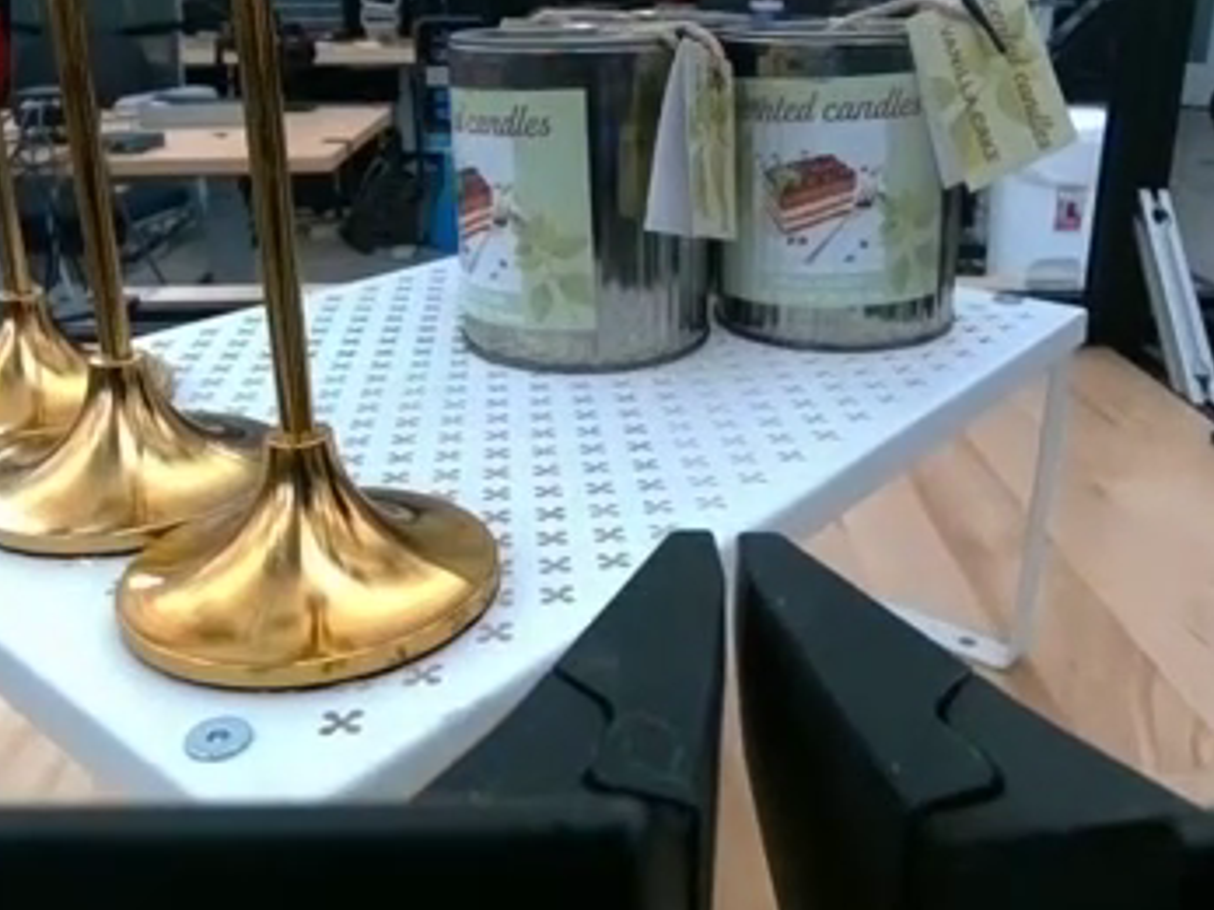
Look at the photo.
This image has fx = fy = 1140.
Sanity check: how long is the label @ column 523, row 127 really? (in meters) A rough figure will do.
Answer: That's around 0.06 meters.
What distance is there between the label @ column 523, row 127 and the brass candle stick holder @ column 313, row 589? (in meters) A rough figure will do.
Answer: About 0.16 meters, straight-line.
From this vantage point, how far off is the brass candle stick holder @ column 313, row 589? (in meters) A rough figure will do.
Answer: Approximately 0.18 meters.
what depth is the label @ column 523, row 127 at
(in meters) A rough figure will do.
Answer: The label @ column 523, row 127 sits about 0.30 meters away.
